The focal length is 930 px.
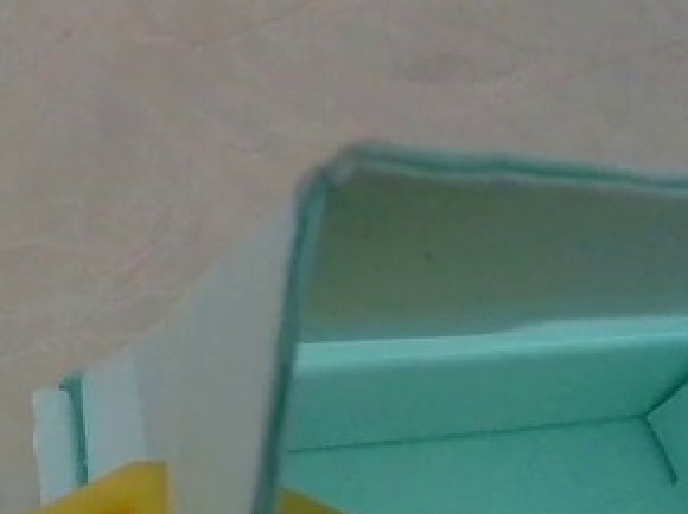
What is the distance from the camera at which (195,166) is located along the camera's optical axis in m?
0.247

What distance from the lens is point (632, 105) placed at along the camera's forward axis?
30.6 centimetres

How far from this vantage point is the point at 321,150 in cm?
26.2

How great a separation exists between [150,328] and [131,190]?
0.128 feet

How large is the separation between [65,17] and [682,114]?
7.63 inches

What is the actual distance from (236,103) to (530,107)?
3.62 inches

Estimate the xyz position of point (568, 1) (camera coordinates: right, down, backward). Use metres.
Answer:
(0.074, -0.086, -0.323)

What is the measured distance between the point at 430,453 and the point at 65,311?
0.292ft

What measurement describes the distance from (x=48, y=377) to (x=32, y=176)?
0.055 meters

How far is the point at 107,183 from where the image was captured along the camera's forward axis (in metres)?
0.236

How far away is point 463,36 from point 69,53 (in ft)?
0.409

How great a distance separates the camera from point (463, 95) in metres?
0.288

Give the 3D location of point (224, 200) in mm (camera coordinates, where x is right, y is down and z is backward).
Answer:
(-32, -15, -245)

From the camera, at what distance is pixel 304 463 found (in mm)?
206

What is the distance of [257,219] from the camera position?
24.5cm

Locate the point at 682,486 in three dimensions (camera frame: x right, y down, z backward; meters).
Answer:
(0.075, 0.051, -0.231)

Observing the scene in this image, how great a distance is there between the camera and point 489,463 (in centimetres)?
22.0

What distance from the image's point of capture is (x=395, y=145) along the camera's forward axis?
0.885 feet

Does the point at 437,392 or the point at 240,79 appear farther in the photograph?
the point at 240,79
